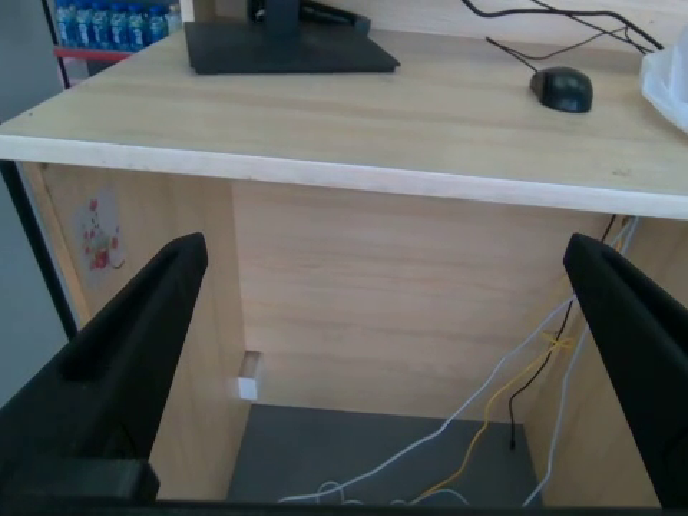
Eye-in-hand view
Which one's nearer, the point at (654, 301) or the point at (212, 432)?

the point at (654, 301)

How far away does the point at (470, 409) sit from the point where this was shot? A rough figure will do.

1.22 m

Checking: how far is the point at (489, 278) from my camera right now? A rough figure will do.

0.99 m

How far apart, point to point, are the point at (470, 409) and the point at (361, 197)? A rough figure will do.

0.68 m

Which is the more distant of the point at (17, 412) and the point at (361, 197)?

the point at (361, 197)

